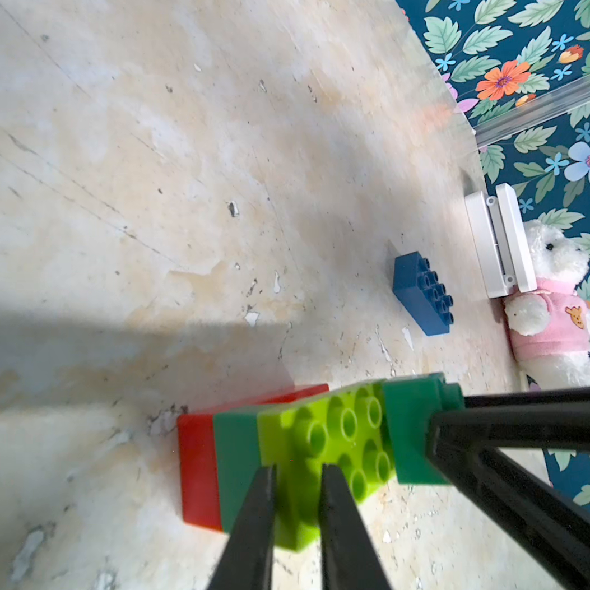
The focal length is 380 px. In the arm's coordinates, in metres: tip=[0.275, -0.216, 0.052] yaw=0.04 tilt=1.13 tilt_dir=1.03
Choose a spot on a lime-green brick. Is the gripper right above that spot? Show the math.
Lime-green brick: pixel (342, 434)
Where the gripper would land: (301, 484)
Error right in the image ≈ 0.004 m
Error up in the image ≈ 0.011 m
Image right, in the arm's axes = (cos(yaw), sin(yaw)) = (cos(0.04), sin(0.04)) = (0.999, 0.040)
Image up, in the arm's axes = (-sin(yaw), cos(yaw)) = (-0.040, 0.999)
Move = error right × image right + error up × image up = 0.004 × (0.999, 0.040) + 0.011 × (-0.040, 0.999) = (0.004, 0.011) m
Goal = tip + move = (0.275, -0.216) + (0.004, 0.011) = (0.279, -0.205) m
Length of the move = √(0.004² + 0.011²) = 0.012 m
Lined up (within 0.02 m)? 0.012 < 0.02, so yes
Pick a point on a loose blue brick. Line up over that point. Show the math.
Loose blue brick: pixel (421, 293)
Where the gripper would land: (301, 484)
Error right in the image ≈ 0.156 m
Error up in the image ≈ 0.094 m
Image right, in the arm's axes = (cos(yaw), sin(yaw)) = (cos(0.04), sin(0.04)) = (0.999, 0.040)
Image up, in the arm's axes = (-sin(yaw), cos(yaw)) = (-0.040, 0.999)
Move = error right × image right + error up × image up = 0.156 × (0.999, 0.040) + 0.094 × (-0.040, 0.999) = (0.152, 0.100) m
Goal = tip + move = (0.275, -0.216) + (0.152, 0.100) = (0.427, -0.116) m
Length of the move = √(0.152² + 0.100²) = 0.182 m
Lined up already (within 0.02 m)? 0.182 ≥ 0.02, so no
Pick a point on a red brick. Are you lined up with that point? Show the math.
Red brick: pixel (199, 469)
Where the gripper would land: (301, 484)
Error right in the image ≈ -0.009 m
Error up in the image ≈ 0.002 m
Image right, in the arm's axes = (cos(yaw), sin(yaw)) = (cos(0.04), sin(0.04)) = (0.999, 0.040)
Image up, in the arm's axes = (-sin(yaw), cos(yaw)) = (-0.040, 0.999)
Move = error right × image right + error up × image up = -0.009 × (0.999, 0.040) + 0.002 × (-0.040, 0.999) = (-0.009, 0.002) m
Goal = tip + move = (0.275, -0.216) + (-0.009, 0.002) = (0.266, -0.214) m
Length of the move = √((-0.009)² + 0.002²) = 0.009 m
Lined up (within 0.02 m)? 0.009 < 0.02, so yes
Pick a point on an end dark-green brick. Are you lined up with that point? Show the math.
End dark-green brick: pixel (408, 434)
Where the gripper would land: (301, 484)
Error right in the image ≈ 0.036 m
Error up in the image ≈ 0.011 m
Image right, in the arm's axes = (cos(yaw), sin(yaw)) = (cos(0.04), sin(0.04)) = (0.999, 0.040)
Image up, in the arm's axes = (-sin(yaw), cos(yaw)) = (-0.040, 0.999)
Move = error right × image right + error up × image up = 0.036 × (0.999, 0.040) + 0.011 × (-0.040, 0.999) = (0.036, 0.012) m
Goal = tip + move = (0.275, -0.216) + (0.036, 0.012) = (0.311, -0.204) m
Length of the move = √(0.036² + 0.012²) = 0.038 m
Lined up (within 0.02 m)? 0.038 ≥ 0.02, so no
